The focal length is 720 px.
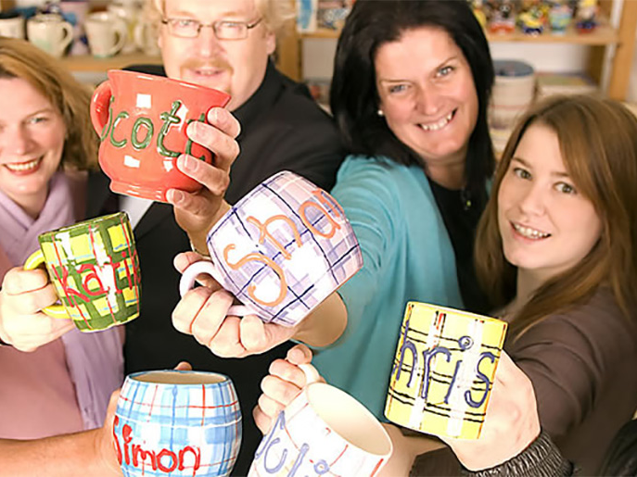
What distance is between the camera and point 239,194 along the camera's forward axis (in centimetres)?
118

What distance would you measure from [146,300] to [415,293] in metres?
0.44

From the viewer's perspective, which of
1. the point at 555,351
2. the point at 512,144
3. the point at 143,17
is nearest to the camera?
the point at 555,351

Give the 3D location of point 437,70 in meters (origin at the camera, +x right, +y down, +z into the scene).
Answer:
(0.20, -0.28, 1.19)

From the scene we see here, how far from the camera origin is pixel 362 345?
3.75 ft

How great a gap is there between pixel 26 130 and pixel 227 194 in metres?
0.37

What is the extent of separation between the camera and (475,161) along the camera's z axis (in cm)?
132

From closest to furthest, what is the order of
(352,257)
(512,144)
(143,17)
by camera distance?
(352,257)
(512,144)
(143,17)

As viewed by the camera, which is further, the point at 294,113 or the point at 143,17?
the point at 143,17

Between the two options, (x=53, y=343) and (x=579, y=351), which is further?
(x=53, y=343)

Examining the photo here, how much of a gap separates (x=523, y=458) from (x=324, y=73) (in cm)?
214

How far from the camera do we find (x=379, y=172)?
3.81ft

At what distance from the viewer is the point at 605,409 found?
993 mm

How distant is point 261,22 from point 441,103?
1.05 feet

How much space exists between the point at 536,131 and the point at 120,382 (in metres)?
0.83

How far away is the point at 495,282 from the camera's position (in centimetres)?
123

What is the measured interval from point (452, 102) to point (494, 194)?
0.56ft

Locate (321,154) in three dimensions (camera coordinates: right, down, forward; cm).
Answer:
(0, -14, 120)

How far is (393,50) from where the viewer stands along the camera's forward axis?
1.18 meters

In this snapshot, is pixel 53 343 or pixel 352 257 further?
pixel 53 343

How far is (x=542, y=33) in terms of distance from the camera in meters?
2.32

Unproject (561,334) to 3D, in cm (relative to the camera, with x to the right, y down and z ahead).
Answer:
(32, 13, 96)

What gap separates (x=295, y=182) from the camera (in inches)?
27.6
